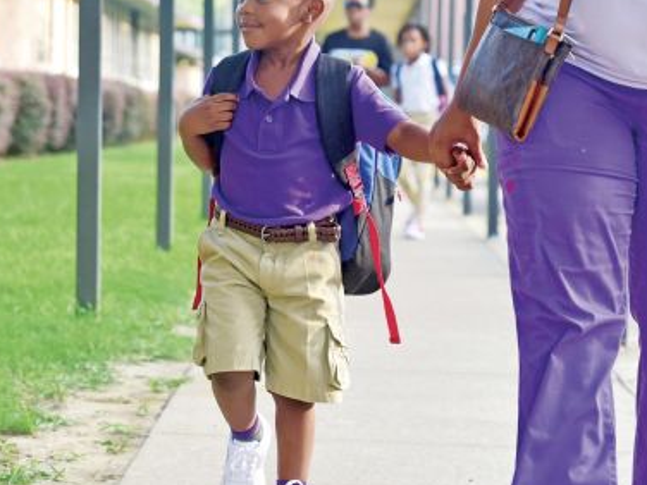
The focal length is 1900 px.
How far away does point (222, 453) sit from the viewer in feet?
17.7

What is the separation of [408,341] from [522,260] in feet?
14.7

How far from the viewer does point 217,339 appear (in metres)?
4.22

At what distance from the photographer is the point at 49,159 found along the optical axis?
2774 cm

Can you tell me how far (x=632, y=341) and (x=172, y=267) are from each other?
3370mm

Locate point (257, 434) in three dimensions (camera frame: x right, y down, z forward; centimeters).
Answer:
(-15, 44, 438)

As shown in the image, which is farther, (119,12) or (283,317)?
(119,12)

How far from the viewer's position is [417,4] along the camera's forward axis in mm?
34771

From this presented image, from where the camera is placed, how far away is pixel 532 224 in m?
3.57

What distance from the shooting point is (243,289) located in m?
4.29

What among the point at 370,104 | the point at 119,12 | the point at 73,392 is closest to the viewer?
the point at 370,104

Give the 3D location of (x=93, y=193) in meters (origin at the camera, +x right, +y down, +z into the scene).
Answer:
(-1.00, -0.21, 8.25)

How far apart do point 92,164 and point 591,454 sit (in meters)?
5.05

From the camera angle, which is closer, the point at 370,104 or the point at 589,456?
the point at 589,456

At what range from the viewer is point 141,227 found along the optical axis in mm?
14221

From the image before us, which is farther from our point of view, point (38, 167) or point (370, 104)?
point (38, 167)

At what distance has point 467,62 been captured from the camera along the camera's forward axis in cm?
371

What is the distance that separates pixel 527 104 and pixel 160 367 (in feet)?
12.8

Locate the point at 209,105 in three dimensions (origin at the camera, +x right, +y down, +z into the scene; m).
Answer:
(-0.26, -0.31, 4.27)

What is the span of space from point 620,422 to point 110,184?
15707 millimetres

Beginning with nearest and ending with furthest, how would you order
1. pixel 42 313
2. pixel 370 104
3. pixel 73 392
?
pixel 370 104, pixel 73 392, pixel 42 313

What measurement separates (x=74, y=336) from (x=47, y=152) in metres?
23.6

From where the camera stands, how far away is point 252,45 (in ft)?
13.9
